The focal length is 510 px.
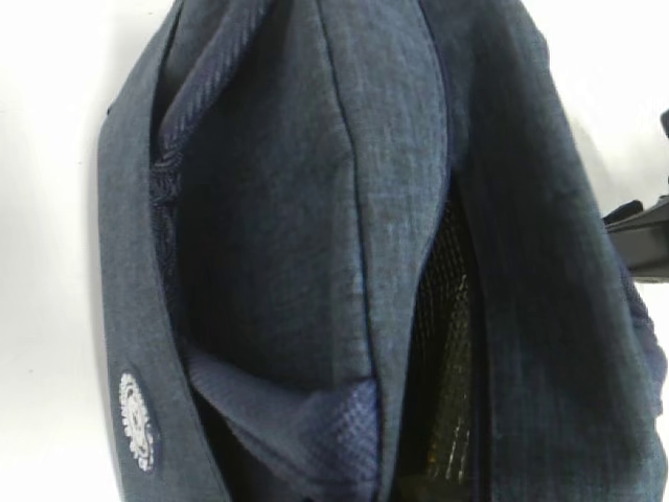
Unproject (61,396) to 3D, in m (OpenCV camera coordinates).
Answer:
(-0.136, 0.081, 0.258)

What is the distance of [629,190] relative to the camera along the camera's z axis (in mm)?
452

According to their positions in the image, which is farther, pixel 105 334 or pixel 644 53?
pixel 644 53

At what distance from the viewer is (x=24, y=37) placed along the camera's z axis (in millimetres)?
297

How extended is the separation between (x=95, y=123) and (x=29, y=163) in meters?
0.042

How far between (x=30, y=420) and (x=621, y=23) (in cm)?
58.1

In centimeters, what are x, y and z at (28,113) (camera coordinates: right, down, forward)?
(-16.9, -6.7, 28.7)

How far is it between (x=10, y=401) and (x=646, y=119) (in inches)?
21.15

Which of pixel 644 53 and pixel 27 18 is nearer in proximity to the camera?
pixel 27 18

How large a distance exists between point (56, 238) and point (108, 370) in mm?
76

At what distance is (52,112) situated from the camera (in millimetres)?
292

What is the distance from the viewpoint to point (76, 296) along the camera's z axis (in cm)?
27.3

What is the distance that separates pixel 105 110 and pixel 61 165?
0.138ft

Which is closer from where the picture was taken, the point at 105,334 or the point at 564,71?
the point at 105,334

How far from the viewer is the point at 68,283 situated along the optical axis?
273 mm

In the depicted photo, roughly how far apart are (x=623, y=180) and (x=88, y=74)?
42.5 cm

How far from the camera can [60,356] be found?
10.35 inches

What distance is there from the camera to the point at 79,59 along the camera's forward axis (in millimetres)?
306

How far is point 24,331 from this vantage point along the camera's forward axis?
0.853 feet

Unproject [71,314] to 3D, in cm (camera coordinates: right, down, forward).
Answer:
(-13.7, 4.2, 27.0)

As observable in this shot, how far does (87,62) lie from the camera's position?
307 mm
